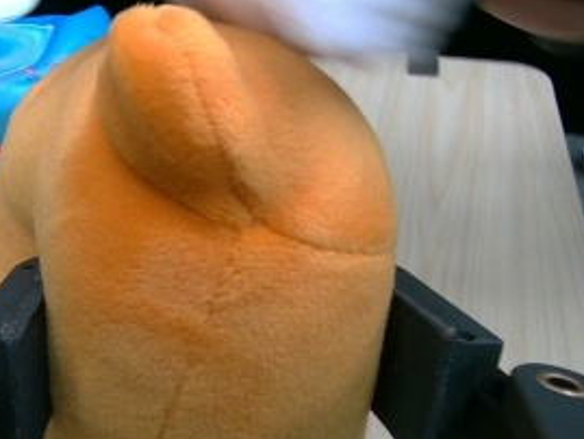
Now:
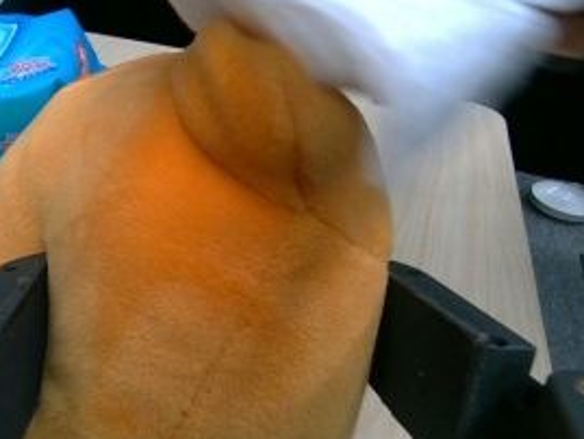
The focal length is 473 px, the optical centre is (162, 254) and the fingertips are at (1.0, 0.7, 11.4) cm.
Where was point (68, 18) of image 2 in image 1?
[100, 14]
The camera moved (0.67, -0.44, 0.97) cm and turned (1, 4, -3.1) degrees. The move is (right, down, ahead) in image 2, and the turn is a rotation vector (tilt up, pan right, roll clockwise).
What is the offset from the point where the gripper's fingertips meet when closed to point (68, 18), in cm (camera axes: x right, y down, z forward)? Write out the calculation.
Match in image 1: (100, 14)
Lens distortion: small, but the shift is too small to rely on once the turn is undone
Depth by eye ≈ 30.4 cm
Right of the camera = (x − centre x) × depth / focal length = (68 − 162) × 30.4 / 473 = -6.0 cm
Down from the camera = (y − centre y) × depth / focal length = (18 − 254) × 30.4 / 473 = -15.2 cm
Offset = (right, down, depth) − fingertips = (-6.0, -15.2, 30.4) − (1.0, 0.7, 11.4) = (-7.0, -15.9, 19.0) cm
Between the fingers? no
